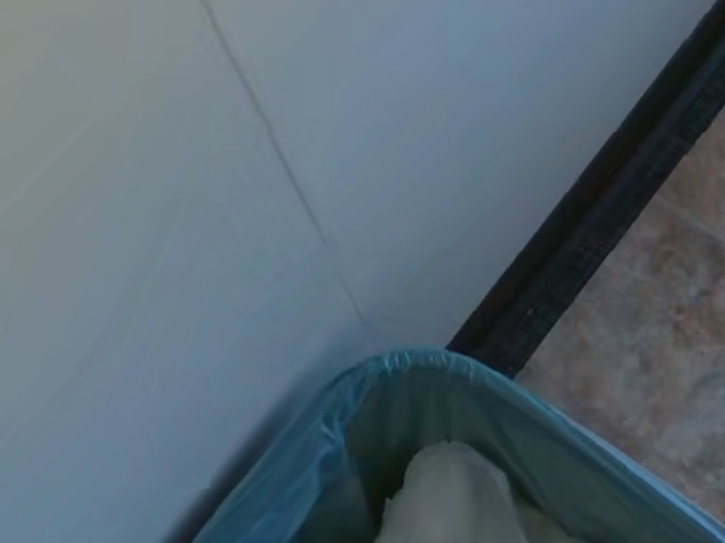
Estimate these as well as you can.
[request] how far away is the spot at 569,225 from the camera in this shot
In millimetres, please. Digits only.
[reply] 955
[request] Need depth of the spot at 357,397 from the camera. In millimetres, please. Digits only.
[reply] 600
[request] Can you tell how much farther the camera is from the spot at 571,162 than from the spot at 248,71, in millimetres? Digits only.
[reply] 466
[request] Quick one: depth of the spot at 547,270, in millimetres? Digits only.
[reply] 956
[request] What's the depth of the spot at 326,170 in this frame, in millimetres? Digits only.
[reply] 470
